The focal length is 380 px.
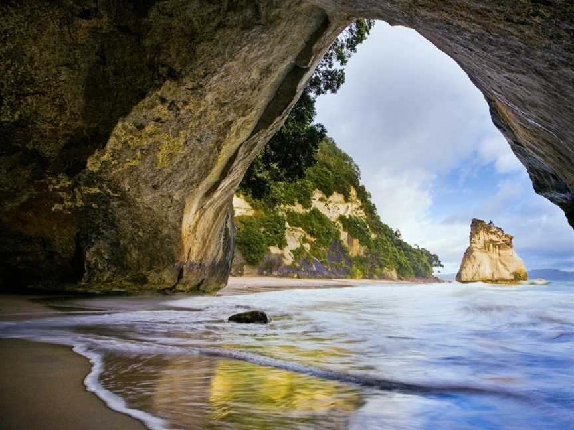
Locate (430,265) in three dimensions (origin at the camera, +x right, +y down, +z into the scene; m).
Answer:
(19.56, 6.94, 51.34)

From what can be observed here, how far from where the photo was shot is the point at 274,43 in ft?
17.7

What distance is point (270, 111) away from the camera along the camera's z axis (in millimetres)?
6828

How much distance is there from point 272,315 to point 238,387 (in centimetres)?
458

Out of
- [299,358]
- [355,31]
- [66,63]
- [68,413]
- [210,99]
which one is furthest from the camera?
[355,31]

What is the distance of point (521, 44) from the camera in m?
2.43

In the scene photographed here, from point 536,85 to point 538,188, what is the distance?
4394mm

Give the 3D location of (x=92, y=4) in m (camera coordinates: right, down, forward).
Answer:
(-2.30, -2.50, 4.45)

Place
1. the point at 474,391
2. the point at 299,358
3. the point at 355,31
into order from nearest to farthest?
the point at 474,391 < the point at 299,358 < the point at 355,31

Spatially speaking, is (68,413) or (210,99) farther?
(210,99)

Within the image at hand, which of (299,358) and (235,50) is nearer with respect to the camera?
(299,358)

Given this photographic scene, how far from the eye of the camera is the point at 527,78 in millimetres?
2949

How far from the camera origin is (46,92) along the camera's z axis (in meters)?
4.59

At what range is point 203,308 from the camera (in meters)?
7.14

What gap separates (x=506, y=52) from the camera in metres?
2.73

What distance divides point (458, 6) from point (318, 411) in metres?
2.64

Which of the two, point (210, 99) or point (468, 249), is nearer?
point (210, 99)

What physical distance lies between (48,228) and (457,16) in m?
5.81

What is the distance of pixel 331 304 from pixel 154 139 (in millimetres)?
6724

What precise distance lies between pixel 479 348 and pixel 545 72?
3.18 m

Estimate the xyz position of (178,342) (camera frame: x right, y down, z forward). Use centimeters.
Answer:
(-109, 128, 377)

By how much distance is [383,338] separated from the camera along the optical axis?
4.91m

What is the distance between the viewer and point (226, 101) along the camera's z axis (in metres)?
5.60
